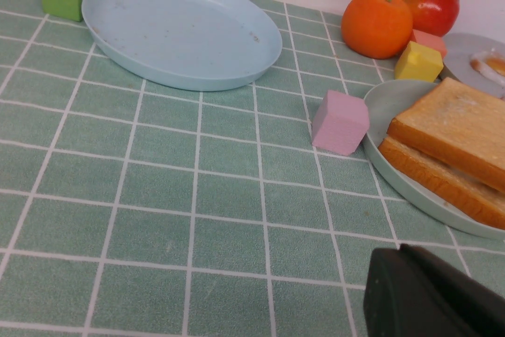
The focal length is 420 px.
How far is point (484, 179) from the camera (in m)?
0.32
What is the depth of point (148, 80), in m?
0.38
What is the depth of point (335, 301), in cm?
26.2
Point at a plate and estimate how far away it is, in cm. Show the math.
Position in the image: (199, 45)
Edge pixels: (97, 45), (281, 45)
Apparent size = 281 - 97 = 184 px
Actual size ~ 18.7 cm
Distance = focal length * actual size / apparent size = 420 * 18.7 / 184 = 42.7 cm
